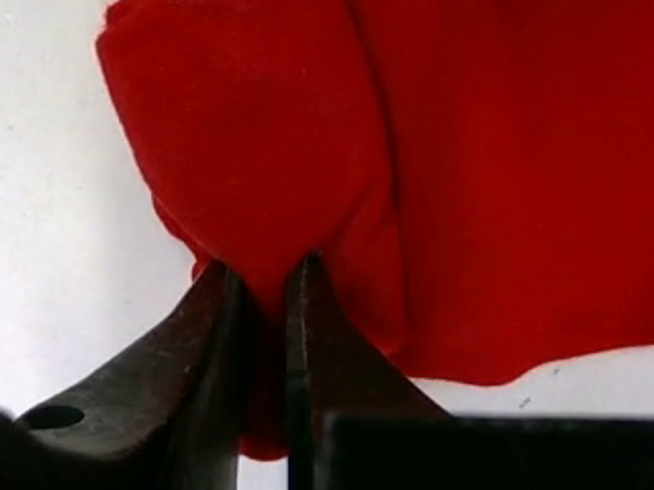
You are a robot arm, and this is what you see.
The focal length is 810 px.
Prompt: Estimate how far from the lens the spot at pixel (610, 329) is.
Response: around 15.5 cm

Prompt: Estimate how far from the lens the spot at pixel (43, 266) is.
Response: around 17.6 cm

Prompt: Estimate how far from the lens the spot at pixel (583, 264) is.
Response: around 14.8 cm

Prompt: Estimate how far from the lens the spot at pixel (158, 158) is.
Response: around 12.6 cm

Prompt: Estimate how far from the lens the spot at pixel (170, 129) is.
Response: around 12.4 cm

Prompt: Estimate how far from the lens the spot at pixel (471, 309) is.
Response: around 15.0 cm

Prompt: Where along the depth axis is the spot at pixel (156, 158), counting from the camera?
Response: around 12.6 cm

